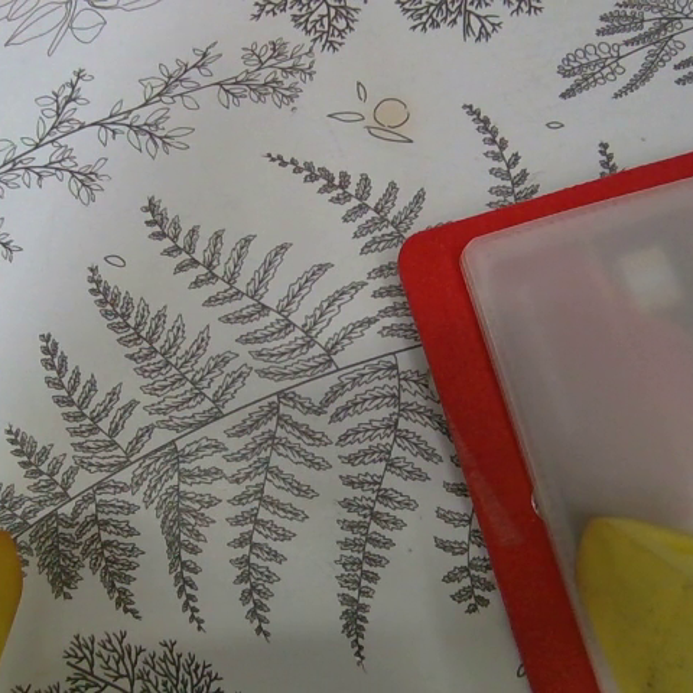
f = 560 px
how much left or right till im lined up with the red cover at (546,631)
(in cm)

Measured left/right from the fingertips, the red cover at (546,631) sits 4.3 centimeters right.

